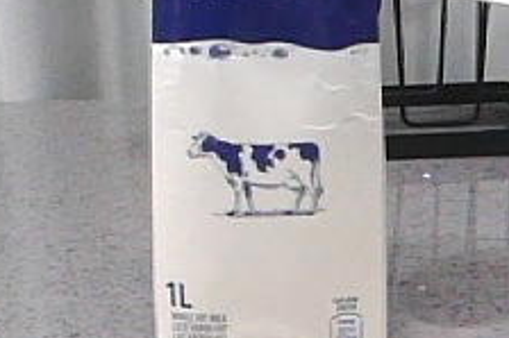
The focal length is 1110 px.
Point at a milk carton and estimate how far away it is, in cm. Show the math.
Position in the image: (266, 110)
Endpoints: (152, 88), (381, 82)
Size in pixels = √((381 − 152)² + (88 − 82)²) = 229 px
True size ≈ 6.5 cm
Distance = focal length × true size / size in pixels = 1110 × 6.5 / 229 = 31.5 cm
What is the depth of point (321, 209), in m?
0.333
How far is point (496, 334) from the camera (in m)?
0.390
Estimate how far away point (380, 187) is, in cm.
33.2
